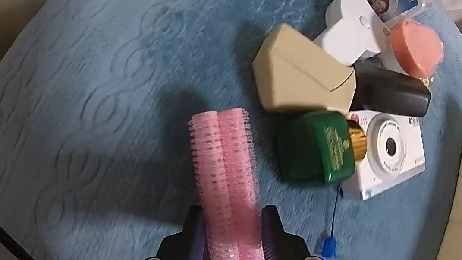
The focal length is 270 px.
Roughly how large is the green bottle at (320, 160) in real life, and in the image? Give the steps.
Actual span ~ 3.8 cm
Edge pixels: (319, 111), (321, 187)
Span in the image = sqrt((321 - 319)**2 + (187 - 111)**2) = 76 px
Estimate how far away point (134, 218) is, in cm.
12.1
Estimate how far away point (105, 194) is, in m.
0.118
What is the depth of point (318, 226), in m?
0.155
